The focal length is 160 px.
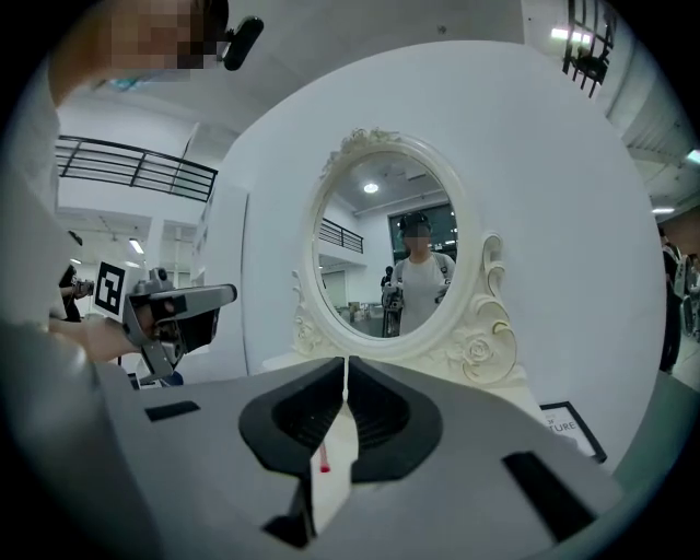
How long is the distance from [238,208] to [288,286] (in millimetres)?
790

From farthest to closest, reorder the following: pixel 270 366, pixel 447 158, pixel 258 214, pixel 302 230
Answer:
pixel 258 214, pixel 302 230, pixel 270 366, pixel 447 158

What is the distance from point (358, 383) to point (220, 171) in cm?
357.3

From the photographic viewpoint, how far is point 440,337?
313 millimetres

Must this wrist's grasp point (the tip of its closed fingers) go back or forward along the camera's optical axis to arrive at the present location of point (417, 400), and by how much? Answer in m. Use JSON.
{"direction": "back", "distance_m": 0.051}

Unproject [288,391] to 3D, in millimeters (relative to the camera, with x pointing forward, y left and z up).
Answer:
(62, 28, -50)

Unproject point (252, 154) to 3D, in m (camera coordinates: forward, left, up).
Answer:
(1.166, 0.899, 1.107)

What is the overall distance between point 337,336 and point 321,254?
0.292 metres

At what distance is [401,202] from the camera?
436mm

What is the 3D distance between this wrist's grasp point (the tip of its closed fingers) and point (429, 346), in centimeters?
29.5

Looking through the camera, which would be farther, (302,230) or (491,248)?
(302,230)

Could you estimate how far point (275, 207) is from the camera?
784mm

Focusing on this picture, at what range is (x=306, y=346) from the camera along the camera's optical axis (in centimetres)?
53.6

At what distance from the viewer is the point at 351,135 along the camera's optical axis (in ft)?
1.439

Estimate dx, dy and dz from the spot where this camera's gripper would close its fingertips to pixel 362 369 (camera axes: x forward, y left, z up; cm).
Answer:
(-2.1, -1.3, 0.1)

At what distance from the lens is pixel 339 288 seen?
0.540m

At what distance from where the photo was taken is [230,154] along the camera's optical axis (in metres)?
1.834

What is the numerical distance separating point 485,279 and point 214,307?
443 mm

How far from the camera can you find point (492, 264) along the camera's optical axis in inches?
10.74

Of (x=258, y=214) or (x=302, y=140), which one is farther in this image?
(x=258, y=214)

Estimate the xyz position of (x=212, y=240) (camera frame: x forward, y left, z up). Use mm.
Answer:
(846, 865, 231)

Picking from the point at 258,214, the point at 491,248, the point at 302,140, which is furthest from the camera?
the point at 258,214

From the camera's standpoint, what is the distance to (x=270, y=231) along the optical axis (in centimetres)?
79.2

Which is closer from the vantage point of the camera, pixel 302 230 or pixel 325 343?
pixel 325 343

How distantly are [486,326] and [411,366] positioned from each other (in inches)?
7.36

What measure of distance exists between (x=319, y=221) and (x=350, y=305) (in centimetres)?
31.8

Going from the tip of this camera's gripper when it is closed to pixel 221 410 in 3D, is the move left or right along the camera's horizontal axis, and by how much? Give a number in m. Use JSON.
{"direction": "left", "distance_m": 0.040}
